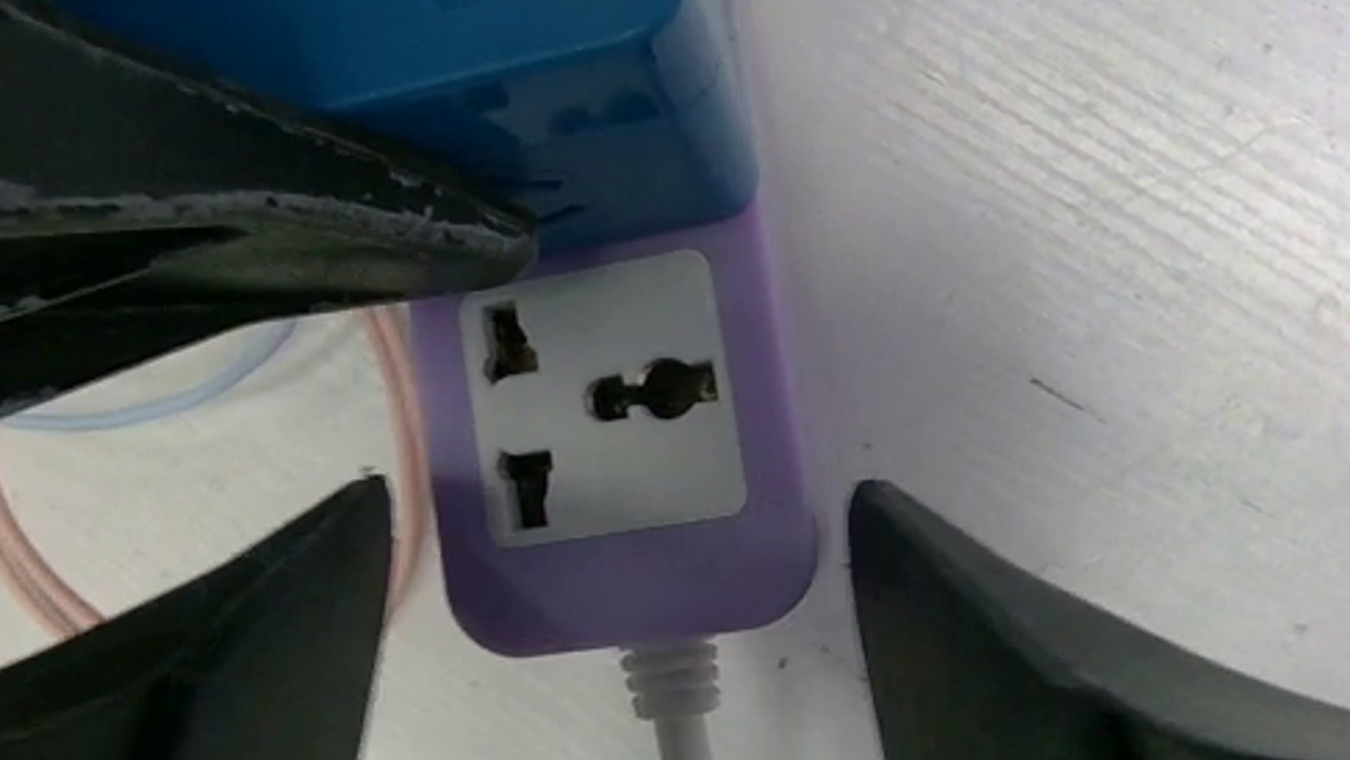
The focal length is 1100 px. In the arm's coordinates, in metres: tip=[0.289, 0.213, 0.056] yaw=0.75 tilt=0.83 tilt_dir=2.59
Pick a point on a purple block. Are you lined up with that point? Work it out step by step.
Purple block: at (713, 578)
Where the gripper would land if lowered vertically: (619, 506)
Gap right in the image ≈ 0.017 m
Gap up in the image ≈ -0.005 m
Image right, in the arm's axes = (cos(yaw), sin(yaw)) = (cos(0.75), sin(0.75)) = (0.732, 0.682)
Image up, in the arm's axes = (-sin(yaw), cos(yaw)) = (-0.682, 0.732)
Move = gap right × image right + gap up × image up = 0.017 × (0.732, 0.682) + (-0.005) × (-0.682, 0.732) = (0.016, 0.008) m
New position = tip + move = (0.289, 0.213) + (0.016, 0.008) = (0.305, 0.221) m
Distance to move = √(0.016² + 0.008²) = 0.018 m
Lined up (within 0.02 m)? 0.018 < 0.02, so yes
